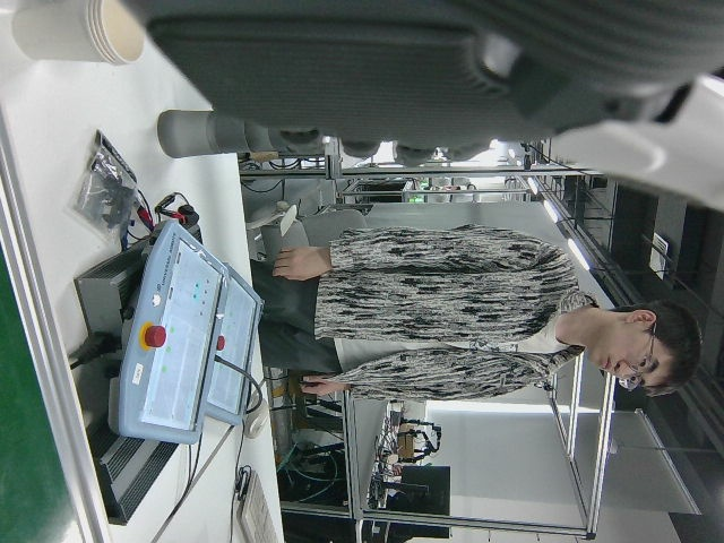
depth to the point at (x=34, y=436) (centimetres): 41
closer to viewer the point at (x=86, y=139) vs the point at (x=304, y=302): point at (x=86, y=139)
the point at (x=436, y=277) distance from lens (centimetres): 133
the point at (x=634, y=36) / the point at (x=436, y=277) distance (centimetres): 127
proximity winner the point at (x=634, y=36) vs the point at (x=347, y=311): point at (x=634, y=36)
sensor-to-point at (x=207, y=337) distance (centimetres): 85
